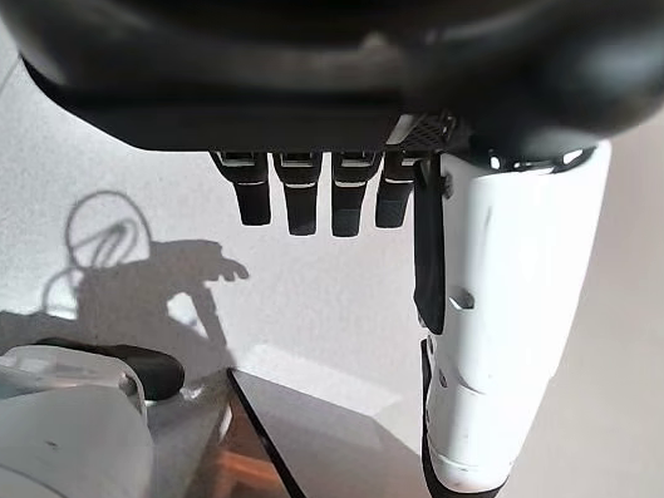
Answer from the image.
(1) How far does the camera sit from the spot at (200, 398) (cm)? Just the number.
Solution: 57.4
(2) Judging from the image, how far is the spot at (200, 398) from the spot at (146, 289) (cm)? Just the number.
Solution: 17.3
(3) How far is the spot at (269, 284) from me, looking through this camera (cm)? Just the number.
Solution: 64.8
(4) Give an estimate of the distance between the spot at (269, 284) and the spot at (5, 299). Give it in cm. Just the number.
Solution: 33.6
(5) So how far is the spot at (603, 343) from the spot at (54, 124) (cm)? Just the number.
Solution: 120.1
